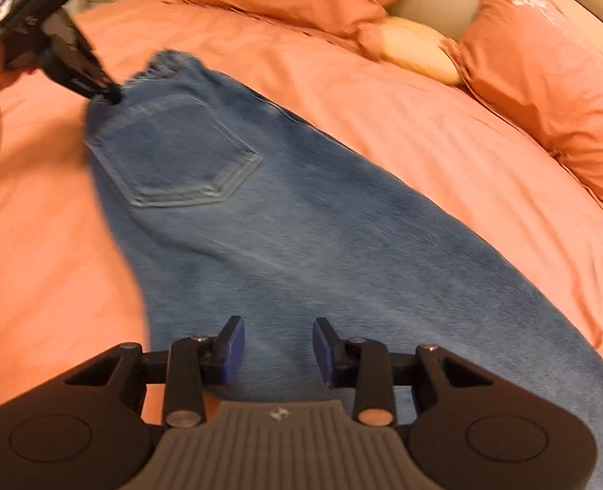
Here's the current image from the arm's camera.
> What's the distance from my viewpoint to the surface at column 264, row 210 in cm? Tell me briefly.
Close to 27 centimeters.
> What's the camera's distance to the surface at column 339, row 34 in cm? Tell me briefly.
Maybe 59 centimeters.
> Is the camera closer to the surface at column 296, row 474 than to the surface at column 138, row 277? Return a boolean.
true
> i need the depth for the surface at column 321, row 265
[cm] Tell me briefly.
Close to 25 centimeters.
